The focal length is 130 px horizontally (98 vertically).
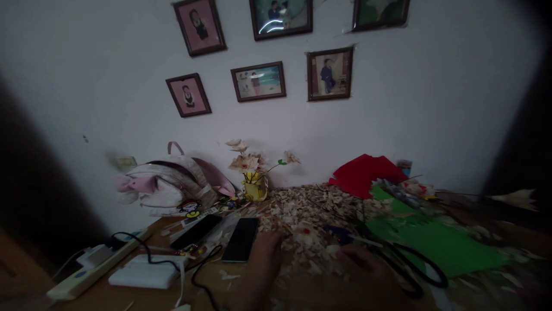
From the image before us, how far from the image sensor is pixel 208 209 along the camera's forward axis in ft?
1.80

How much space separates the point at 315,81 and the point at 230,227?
75.5cm

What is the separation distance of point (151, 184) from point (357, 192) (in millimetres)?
738

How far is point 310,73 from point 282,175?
569 mm

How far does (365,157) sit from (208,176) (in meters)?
0.75

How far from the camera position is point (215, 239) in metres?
0.41

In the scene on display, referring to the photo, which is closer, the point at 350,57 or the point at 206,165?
the point at 350,57

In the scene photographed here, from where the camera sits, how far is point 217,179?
0.70 metres

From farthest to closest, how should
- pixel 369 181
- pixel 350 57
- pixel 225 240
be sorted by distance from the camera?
pixel 369 181 > pixel 350 57 > pixel 225 240

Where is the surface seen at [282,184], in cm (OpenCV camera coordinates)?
(3.4, 20.6, 68.3)

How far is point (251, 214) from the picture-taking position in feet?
1.71

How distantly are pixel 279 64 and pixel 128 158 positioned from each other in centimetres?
100.5

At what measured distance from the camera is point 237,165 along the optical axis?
0.38m

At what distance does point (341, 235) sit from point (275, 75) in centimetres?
69.9

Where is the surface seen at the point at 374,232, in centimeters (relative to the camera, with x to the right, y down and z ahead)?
(28.2, 29.7, 38.3)

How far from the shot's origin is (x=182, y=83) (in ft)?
1.87

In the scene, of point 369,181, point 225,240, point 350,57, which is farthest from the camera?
point 369,181

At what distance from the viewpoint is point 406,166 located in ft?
1.80

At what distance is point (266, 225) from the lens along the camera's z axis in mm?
451

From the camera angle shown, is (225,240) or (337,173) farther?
(337,173)

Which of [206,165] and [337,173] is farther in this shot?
[206,165]

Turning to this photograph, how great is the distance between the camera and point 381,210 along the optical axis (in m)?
0.46

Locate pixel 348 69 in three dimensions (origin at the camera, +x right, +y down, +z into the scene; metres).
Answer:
(0.259, -0.396, 0.477)
